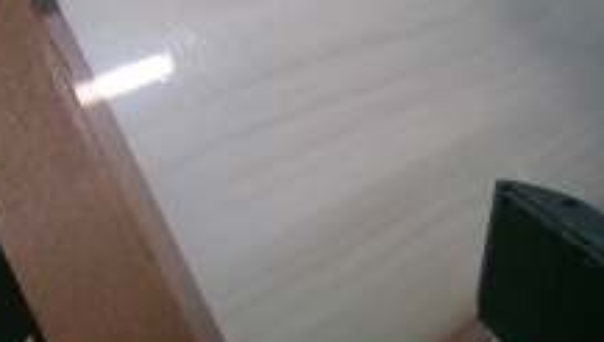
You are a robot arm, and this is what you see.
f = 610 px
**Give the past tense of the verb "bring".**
Brought

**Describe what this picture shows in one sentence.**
A tilted, slightly blurry close-up shows a glossy pale surface with a wood-grain look, a brown strip along its left side and a dark gripper finger at the lower right.

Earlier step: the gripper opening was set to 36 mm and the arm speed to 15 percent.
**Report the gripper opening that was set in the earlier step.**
The gripper opening was set to 36 mm.

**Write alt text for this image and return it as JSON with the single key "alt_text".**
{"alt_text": "Close-up of a shiny pale wood-grain surface beside a brown edge, with a dark gripper finger in the lower right corner"}

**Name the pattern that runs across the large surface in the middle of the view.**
Faint wood-grain streaks

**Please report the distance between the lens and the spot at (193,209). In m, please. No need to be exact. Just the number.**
0.15

